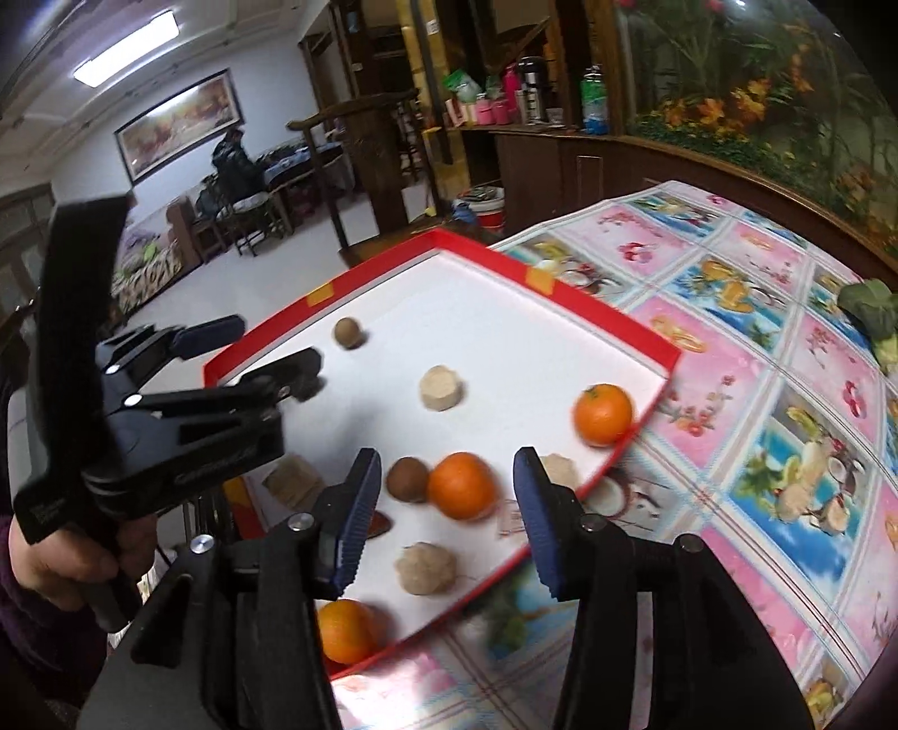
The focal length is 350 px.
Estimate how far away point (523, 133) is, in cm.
123.5
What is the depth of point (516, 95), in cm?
130.9
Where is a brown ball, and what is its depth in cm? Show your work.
Position in the image: (408, 479)
Endpoints: (404, 502), (410, 456)
Span in the image = √((410 - 404)² + (502 - 456)²) = 46 px
Real span ≈ 2.3 cm
Distance = focal length × real span / span in the image = 350 × 2.3 / 46 = 17.5 cm
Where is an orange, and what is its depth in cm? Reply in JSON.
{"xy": [462, 486], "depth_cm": 14.8}
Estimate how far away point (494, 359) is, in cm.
23.4
